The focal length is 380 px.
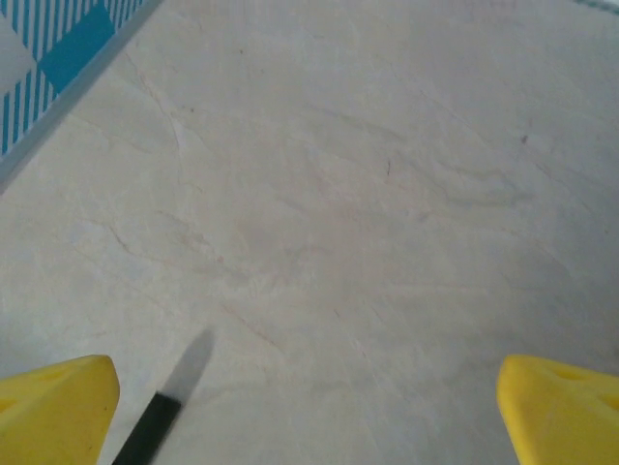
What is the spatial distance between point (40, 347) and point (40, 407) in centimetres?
16.7

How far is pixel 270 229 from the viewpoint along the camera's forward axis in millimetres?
241

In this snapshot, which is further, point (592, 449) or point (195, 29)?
point (195, 29)

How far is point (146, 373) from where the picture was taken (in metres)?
0.201

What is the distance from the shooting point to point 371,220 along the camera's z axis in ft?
0.817

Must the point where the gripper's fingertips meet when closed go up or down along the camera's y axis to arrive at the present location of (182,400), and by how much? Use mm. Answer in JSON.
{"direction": "down", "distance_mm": 52}

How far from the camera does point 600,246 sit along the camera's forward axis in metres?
0.254

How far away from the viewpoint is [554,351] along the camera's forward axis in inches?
8.80

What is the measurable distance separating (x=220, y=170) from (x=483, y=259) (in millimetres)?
182

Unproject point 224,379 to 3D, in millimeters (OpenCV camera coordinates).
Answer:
(-43, 78, 203)

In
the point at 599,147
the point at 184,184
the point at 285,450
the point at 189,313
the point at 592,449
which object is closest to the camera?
the point at 592,449

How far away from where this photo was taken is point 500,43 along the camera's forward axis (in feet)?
1.077

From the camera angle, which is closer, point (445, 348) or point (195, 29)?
point (445, 348)

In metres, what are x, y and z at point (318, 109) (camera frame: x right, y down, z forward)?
(0.011, -0.092, 0.282)

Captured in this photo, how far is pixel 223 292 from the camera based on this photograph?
0.730ft

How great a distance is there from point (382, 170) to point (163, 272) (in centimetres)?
15.9

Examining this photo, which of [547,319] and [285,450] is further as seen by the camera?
[547,319]

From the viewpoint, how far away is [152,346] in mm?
207

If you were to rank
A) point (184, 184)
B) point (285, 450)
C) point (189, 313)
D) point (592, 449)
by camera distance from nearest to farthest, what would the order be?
1. point (592, 449)
2. point (285, 450)
3. point (189, 313)
4. point (184, 184)

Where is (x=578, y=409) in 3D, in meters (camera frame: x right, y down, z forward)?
(0.049, 0.031, 0.067)

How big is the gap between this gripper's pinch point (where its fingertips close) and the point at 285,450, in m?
0.125

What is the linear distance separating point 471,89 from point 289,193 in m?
0.177

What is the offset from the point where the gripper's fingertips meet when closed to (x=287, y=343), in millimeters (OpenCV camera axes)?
(-10, 26, 121)

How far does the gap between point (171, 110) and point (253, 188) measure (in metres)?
0.088

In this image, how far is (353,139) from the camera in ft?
0.900

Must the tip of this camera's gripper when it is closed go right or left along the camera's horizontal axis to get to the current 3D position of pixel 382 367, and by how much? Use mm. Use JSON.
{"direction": "right", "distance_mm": 43}

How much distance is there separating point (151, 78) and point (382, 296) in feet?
0.754
